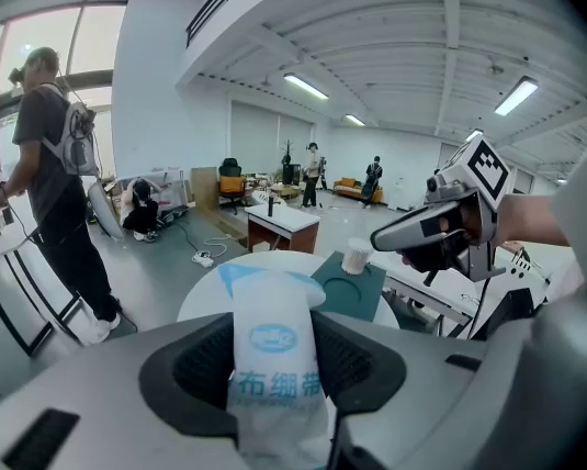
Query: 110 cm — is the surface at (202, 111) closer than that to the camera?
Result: No.
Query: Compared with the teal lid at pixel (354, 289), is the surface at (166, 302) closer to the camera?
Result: No.
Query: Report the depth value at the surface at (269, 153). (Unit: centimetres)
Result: Roughly 472.4 cm.
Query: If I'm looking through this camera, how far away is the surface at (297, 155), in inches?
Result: Roughly 224.5 in.
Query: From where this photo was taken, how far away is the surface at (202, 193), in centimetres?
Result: Roughly 338.9 cm.
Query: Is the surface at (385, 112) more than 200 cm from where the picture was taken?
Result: Yes.
